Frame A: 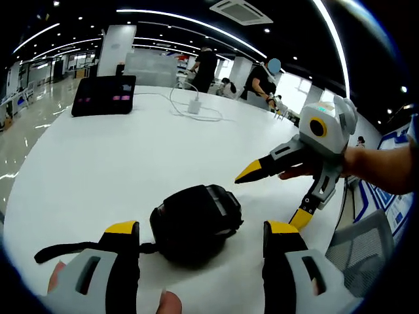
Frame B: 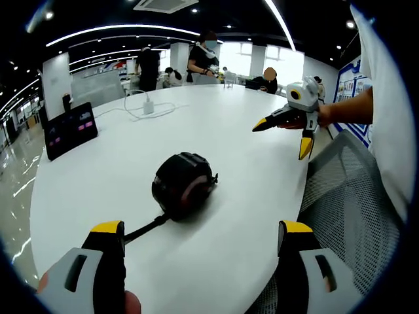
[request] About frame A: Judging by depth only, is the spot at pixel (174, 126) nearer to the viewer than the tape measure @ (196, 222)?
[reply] no
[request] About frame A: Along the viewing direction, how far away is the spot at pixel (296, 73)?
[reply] 393.7 cm
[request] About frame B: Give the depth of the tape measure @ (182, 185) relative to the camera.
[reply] 15.0 cm
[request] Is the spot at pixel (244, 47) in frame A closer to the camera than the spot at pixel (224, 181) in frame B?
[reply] no
